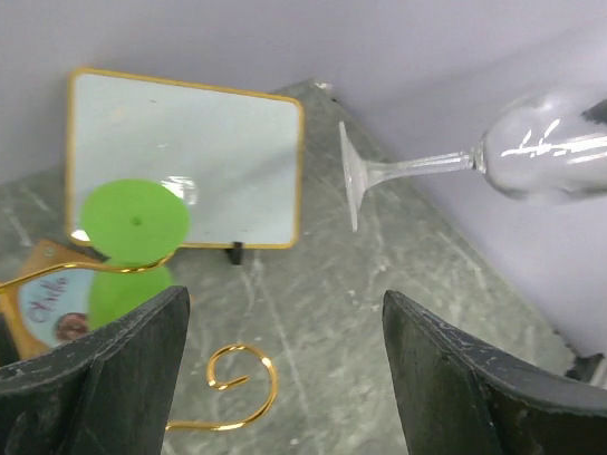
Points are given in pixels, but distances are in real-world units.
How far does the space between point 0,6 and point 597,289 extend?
88.7 cm

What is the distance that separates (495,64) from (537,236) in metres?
0.296

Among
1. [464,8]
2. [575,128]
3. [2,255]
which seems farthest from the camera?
[464,8]

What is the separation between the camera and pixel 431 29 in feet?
2.433

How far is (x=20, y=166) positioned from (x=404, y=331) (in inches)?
23.18

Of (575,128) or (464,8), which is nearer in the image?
(575,128)

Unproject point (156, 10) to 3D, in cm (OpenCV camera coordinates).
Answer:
(-17.5, -25.9, 52.1)

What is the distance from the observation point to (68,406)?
71 millimetres

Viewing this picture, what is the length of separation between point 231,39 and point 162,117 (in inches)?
7.38

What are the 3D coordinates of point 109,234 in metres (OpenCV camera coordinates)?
(-0.132, 0.005, 0.293)

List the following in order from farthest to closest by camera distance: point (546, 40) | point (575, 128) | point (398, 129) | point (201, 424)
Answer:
point (398, 129) → point (546, 40) → point (201, 424) → point (575, 128)

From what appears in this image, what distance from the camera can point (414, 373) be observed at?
115 mm

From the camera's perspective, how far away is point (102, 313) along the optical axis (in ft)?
1.187

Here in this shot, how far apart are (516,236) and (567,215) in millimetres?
94

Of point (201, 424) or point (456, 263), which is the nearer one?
point (201, 424)

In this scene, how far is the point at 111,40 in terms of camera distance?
1.672 ft

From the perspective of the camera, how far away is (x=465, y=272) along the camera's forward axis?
0.756 metres

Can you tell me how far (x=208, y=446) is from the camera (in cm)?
47.2

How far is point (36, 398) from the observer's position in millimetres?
62

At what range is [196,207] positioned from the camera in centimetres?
57.2

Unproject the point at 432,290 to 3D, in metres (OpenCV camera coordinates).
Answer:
(0.207, 0.102, 0.708)

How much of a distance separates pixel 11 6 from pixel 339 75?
2.026 ft
